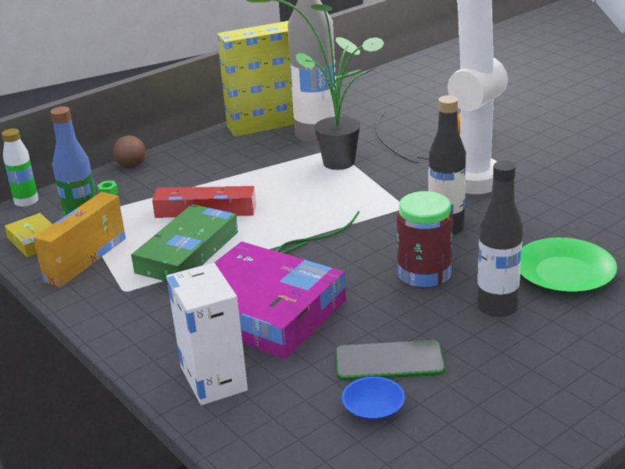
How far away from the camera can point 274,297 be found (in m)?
1.397

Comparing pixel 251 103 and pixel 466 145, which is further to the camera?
pixel 251 103

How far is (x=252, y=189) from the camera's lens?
171.8 cm

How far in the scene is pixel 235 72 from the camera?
1.936 metres

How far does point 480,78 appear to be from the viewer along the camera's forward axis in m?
1.624

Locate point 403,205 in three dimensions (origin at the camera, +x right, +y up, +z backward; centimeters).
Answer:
(13.6, 4.4, -145.4)

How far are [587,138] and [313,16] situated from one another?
1.921ft

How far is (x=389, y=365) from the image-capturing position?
132.1 cm

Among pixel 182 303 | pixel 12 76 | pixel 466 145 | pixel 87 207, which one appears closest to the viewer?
pixel 182 303

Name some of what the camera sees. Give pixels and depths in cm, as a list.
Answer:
- box (80, 238): 156.3 cm
- bowl (373, 398): 127.2 cm

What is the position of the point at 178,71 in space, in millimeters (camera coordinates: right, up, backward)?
(-283, 344, -2054)

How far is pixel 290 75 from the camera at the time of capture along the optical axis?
198.0 cm

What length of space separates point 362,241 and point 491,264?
0.296m

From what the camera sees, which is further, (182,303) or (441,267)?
(441,267)

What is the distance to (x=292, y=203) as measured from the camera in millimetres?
1743

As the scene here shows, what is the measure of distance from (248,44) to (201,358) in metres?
0.855

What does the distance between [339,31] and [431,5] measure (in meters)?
0.305

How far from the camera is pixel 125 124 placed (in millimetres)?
2020
